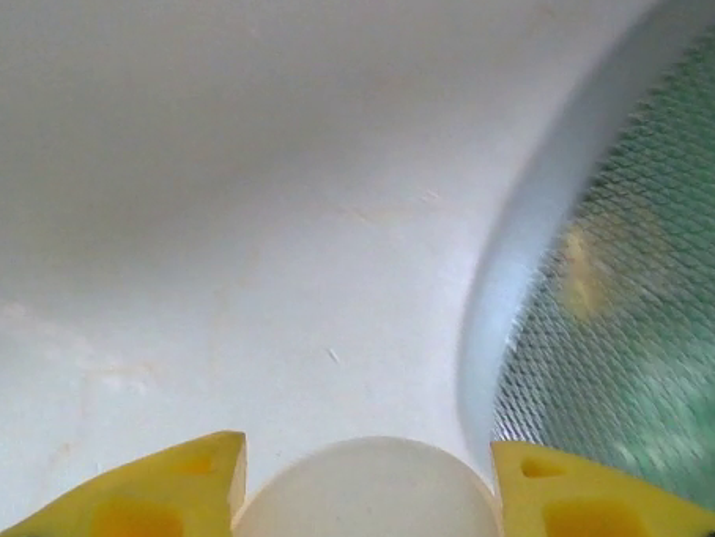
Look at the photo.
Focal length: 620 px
1. Which is at less depth: point column 96, row 93 or point column 504, row 38?
Point column 96, row 93
2. I'm wondering how far point column 482, row 244 is from point column 96, row 93. Roughly is fine.
9 centimetres
3. Range to point column 547, row 11? Roughly is fine.
13 centimetres
